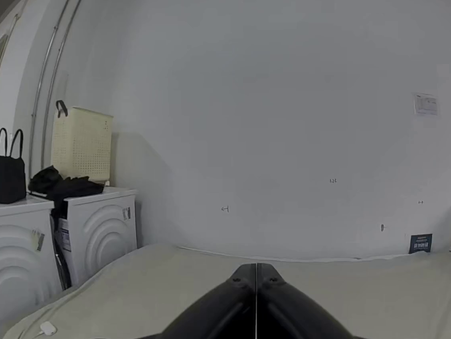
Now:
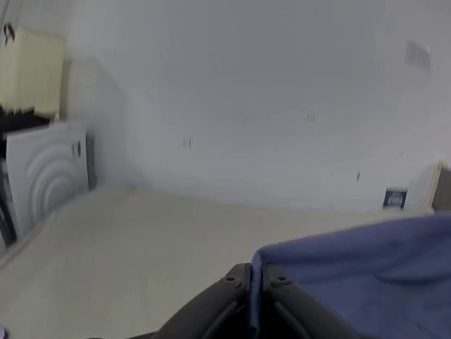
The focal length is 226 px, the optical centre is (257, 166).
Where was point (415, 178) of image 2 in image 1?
[438, 221]
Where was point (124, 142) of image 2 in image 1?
[168, 208]
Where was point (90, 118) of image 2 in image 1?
[137, 186]
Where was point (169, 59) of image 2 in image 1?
[204, 136]
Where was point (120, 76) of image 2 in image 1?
[163, 150]
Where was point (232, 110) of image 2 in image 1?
[262, 179]
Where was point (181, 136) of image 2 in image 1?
[219, 203]
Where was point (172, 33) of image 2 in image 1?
[206, 113]
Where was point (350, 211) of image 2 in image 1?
[377, 261]
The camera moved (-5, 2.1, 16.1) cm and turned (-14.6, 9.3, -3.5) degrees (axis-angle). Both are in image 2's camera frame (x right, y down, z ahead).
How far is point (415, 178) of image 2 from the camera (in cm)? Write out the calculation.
Same point in image 1: (438, 221)
Lens distortion: too large to triangulate
Depth by eye: about 124.6 cm
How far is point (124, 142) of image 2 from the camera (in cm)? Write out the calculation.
Same point in image 1: (168, 208)
Lens distortion: too large to triangulate
Depth by eye: about 117.9 cm
